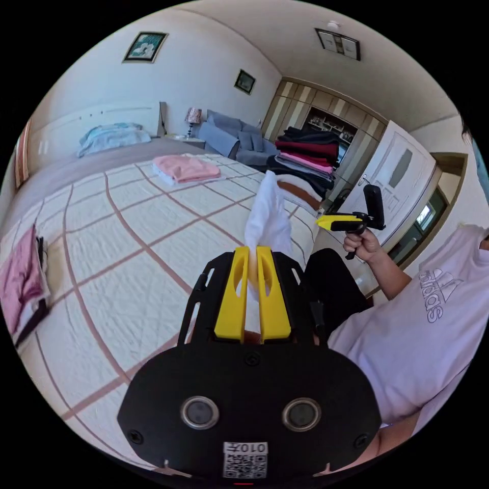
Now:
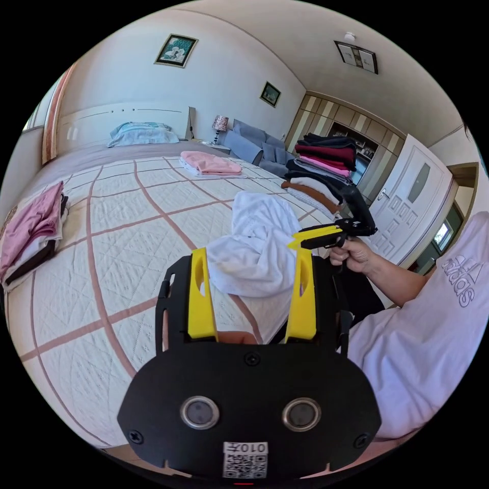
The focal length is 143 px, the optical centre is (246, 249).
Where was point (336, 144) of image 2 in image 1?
[318, 139]
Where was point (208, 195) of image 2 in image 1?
[188, 211]
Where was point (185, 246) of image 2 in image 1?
[176, 284]
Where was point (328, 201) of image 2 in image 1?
[311, 198]
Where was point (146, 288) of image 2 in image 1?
[150, 339]
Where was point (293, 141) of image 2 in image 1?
[269, 128]
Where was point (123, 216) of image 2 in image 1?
[103, 255]
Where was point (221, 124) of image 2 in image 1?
[194, 116]
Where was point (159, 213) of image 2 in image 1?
[140, 245]
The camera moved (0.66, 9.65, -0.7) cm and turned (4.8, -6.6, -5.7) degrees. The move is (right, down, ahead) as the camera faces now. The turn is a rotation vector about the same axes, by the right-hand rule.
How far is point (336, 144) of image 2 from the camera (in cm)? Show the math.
Same point in image 1: (318, 139)
Lens distortion: too large to triangulate
Depth by eye ≈ 60.3 cm
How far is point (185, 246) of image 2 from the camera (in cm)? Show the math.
Same point in image 1: (176, 284)
Lens distortion: too large to triangulate
Depth by eye ≈ 30.5 cm
